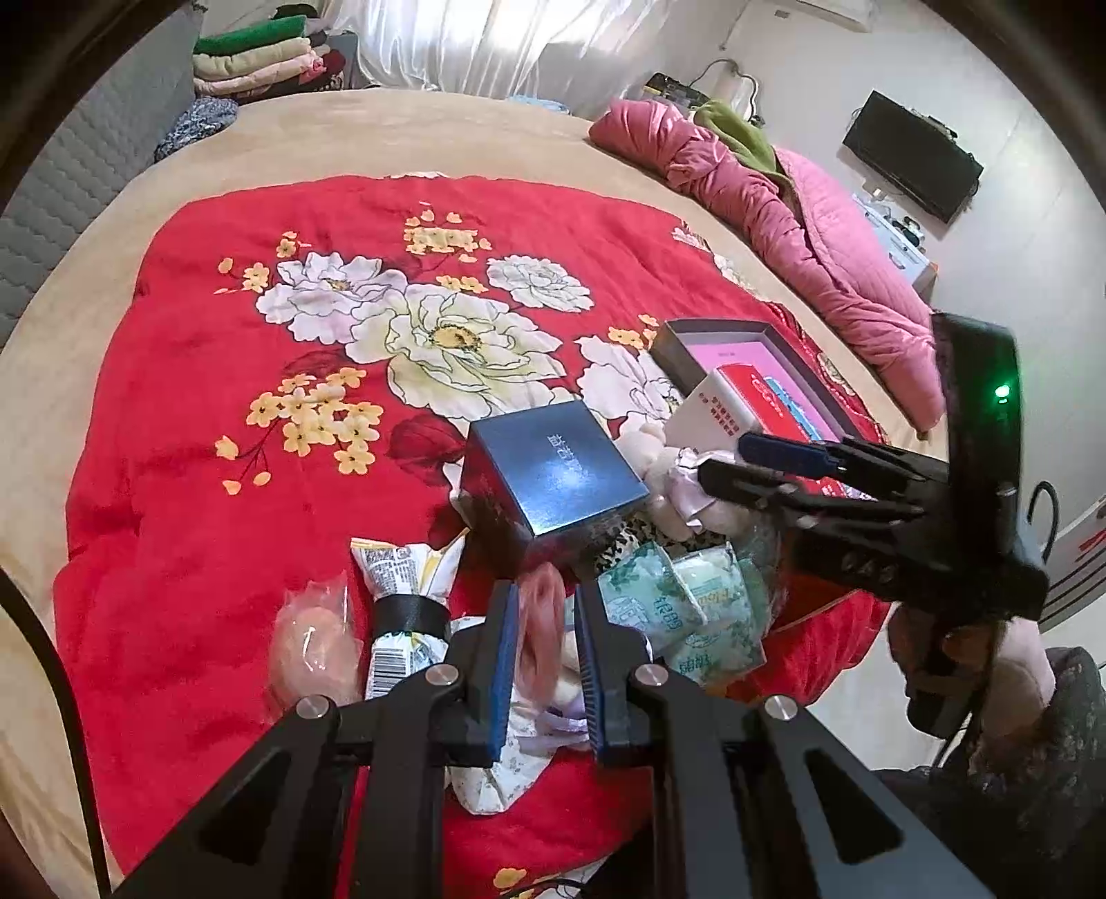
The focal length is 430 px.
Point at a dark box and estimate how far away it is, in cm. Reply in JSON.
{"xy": [547, 485], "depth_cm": 20.9}
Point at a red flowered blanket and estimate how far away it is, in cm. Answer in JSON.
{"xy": [305, 357], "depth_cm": 28.3}
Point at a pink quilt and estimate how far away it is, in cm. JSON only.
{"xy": [827, 257], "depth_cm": 71.1}
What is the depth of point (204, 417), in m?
0.214
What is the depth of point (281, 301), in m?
0.304
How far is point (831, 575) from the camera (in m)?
0.129
